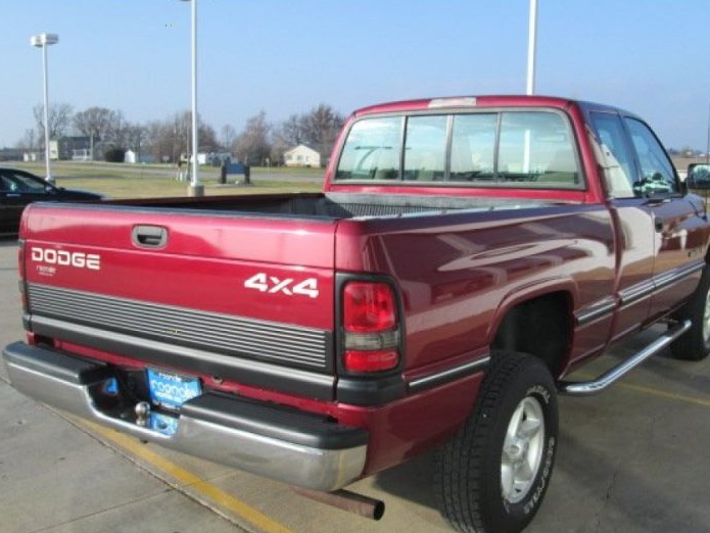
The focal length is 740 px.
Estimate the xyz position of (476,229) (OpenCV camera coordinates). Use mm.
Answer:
(485, -149, 2935)

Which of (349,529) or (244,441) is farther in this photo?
(349,529)

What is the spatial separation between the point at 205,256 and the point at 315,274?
521 millimetres

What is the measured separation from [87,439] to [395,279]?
8.76 ft

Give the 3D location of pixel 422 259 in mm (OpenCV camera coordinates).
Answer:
(244, -24, 2661)

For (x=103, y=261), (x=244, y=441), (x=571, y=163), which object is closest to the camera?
(x=244, y=441)

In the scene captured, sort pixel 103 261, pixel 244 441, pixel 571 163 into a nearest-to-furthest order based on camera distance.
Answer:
pixel 244 441
pixel 103 261
pixel 571 163

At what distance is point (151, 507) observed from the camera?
353 centimetres

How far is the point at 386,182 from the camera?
5.15m

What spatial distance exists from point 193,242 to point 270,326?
1.58ft

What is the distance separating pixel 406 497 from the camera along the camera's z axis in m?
3.69

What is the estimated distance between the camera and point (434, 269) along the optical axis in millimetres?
2706

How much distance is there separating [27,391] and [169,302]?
3.43 ft

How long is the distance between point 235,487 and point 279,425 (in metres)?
1.37

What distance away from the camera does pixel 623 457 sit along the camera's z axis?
13.6 ft

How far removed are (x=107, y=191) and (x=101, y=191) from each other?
0.26 meters

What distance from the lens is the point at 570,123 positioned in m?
4.27

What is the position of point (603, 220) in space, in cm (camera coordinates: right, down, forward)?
(135, -25, 398)

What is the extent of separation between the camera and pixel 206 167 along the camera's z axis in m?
75.8

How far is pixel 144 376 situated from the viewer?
3.25 m

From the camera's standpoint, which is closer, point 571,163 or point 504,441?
point 504,441

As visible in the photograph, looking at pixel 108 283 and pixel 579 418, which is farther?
pixel 579 418

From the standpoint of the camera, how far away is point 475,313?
9.60 ft
